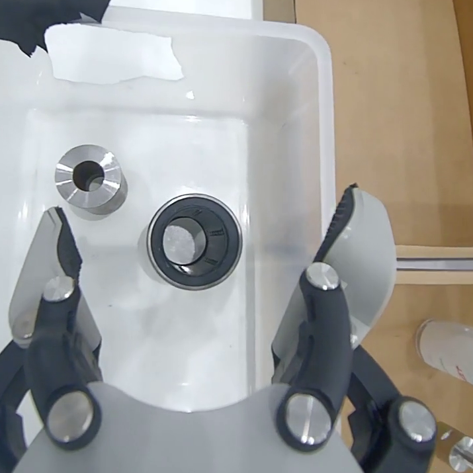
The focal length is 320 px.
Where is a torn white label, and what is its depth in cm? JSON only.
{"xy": [89, 53], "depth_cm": 17.6}
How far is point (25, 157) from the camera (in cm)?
23.0
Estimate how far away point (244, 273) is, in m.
0.241
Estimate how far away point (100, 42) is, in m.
0.166
